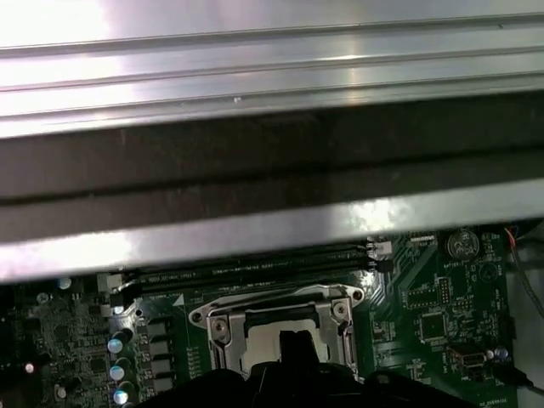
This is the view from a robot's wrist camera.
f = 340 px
range to the cpu cover at (x=280, y=310):
19.1 cm
sensor-to-pale cpu at (x=264, y=341) distance:
18.8 cm
extra depth of the spot at pixel (x=194, y=331) over the spot at pixel (x=352, y=391):
9.8 cm
the pale cpu at (x=264, y=341) → the cpu cover at (x=280, y=310) length:
1.9 cm
sensor-to-spot at pixel (x=71, y=291) distance:
18.6 cm
the spot at pixel (x=473, y=268) camera range:
20.6 cm
